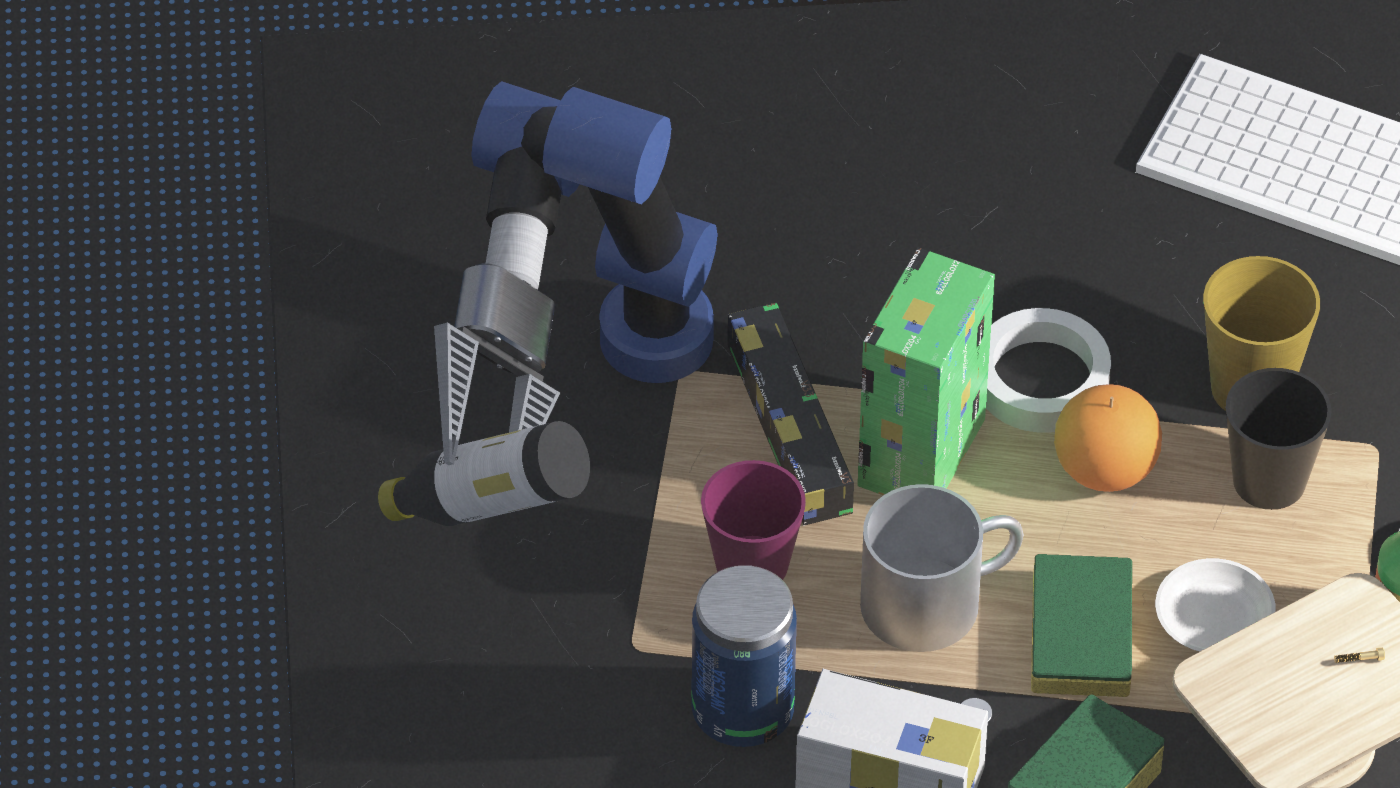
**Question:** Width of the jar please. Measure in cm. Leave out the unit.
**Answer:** 7

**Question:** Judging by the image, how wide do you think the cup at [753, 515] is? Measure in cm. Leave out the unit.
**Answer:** 7

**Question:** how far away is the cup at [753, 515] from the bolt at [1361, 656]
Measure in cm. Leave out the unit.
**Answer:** 47

